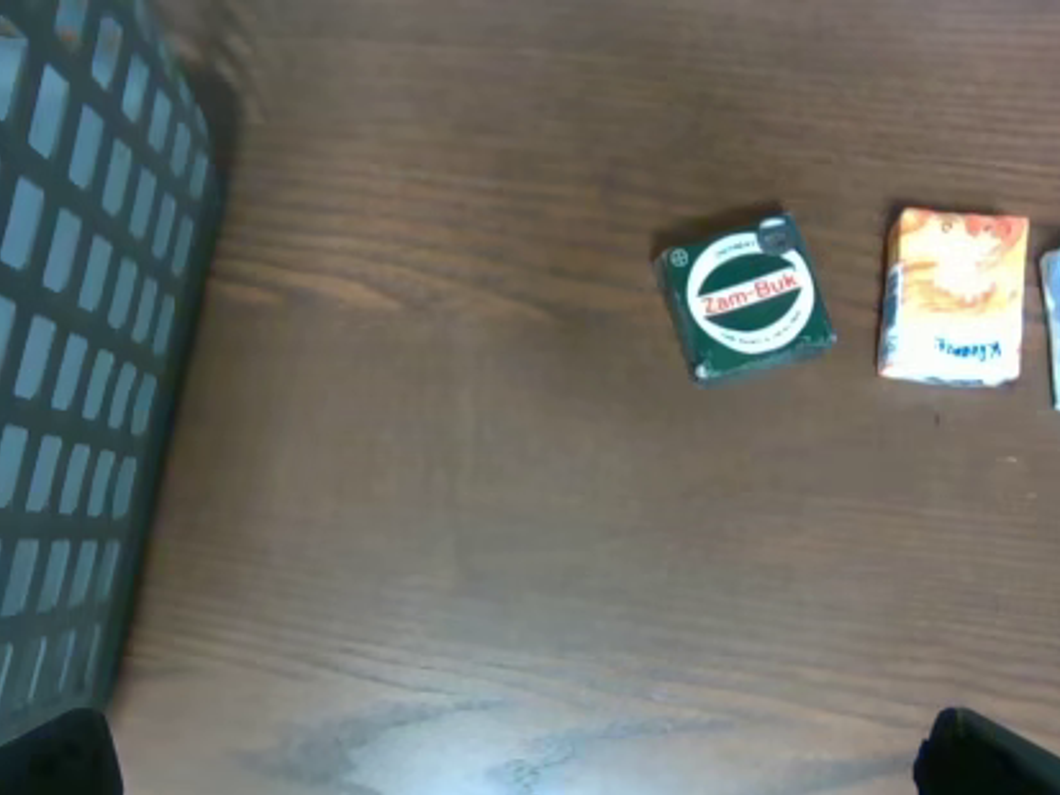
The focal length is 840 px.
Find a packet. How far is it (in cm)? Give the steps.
Position in the image: (950, 334)
Endpoints: (947, 384), (962, 213)
Size in the image = √((962 − 947)² + (384 − 213)²) = 172 px
Real size ≈ 7.8 cm
Depth = focal length × real size / size in the image = 840 × 7.8 / 172 = 38.1 cm
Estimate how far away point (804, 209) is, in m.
0.401
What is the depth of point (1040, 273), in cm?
38.6
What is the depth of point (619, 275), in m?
0.402
